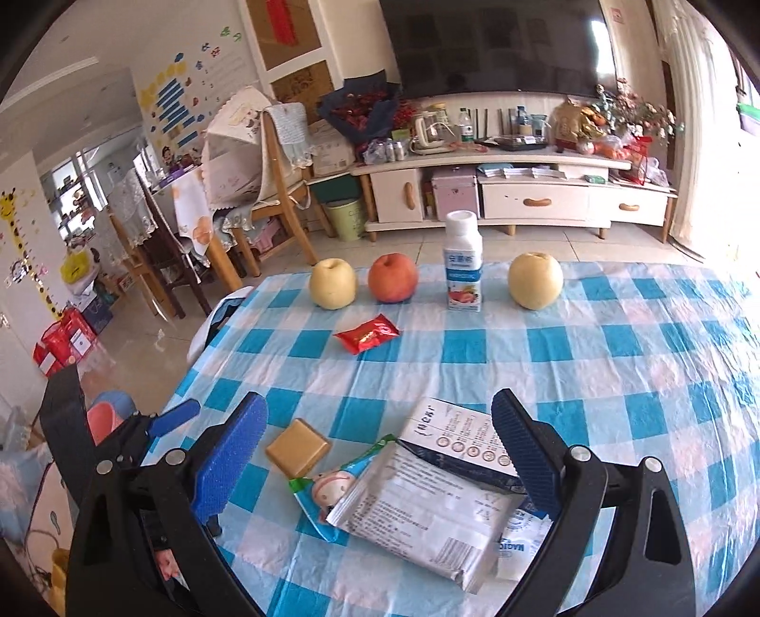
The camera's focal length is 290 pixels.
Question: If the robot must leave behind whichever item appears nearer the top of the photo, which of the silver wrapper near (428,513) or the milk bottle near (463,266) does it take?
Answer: The silver wrapper.

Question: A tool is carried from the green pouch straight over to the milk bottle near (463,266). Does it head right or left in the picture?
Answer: Right.

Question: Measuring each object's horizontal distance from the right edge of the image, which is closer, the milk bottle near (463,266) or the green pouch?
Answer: The milk bottle.

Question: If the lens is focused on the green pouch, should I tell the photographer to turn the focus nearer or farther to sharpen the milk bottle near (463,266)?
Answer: Farther.

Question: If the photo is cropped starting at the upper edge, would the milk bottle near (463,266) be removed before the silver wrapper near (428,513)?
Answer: Yes.

